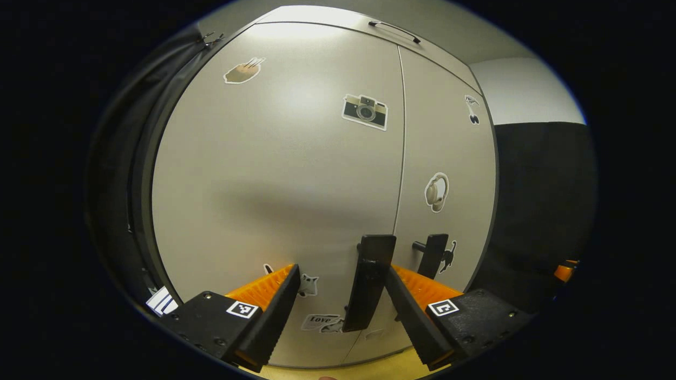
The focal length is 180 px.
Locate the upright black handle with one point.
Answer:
[368, 284]

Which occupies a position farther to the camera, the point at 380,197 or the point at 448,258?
the point at 448,258

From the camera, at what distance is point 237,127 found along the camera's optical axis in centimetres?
12.7

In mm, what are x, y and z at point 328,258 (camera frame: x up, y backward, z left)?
(-74, -152, 9)

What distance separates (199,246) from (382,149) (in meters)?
0.212

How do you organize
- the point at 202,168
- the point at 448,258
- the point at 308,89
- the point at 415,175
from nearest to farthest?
the point at 202,168 < the point at 308,89 < the point at 415,175 < the point at 448,258

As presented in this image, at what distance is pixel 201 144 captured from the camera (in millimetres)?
118

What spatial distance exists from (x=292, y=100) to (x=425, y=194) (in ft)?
0.583

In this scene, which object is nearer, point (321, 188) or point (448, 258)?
point (321, 188)

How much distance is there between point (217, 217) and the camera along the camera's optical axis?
0.125m

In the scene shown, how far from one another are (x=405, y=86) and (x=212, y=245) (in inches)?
11.56

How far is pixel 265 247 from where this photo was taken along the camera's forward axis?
136mm

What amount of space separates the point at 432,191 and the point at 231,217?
0.211 m

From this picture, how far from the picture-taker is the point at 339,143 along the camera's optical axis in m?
0.151

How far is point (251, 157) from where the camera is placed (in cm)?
13.2

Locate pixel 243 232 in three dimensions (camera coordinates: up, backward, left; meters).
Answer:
(-0.042, -0.131, 0.083)

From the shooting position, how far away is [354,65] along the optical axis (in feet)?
0.501

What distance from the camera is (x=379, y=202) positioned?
6.39 inches
